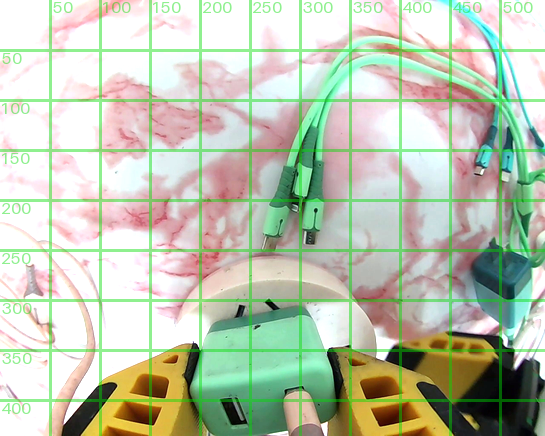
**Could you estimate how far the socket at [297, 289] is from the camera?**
Approx. 4.2 inches.

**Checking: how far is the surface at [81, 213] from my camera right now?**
Approx. 5.0 inches.

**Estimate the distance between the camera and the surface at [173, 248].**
Approx. 5.3 inches.

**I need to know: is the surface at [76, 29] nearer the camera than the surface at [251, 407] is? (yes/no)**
No.

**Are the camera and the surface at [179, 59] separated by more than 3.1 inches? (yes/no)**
Yes.

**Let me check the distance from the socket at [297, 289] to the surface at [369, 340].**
Approx. 1.9 inches.

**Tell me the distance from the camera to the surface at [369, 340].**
Approx. 4.7 inches.

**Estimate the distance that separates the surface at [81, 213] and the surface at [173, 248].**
Approx. 2.2 inches.

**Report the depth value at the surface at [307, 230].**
Approx. 5.2 inches.

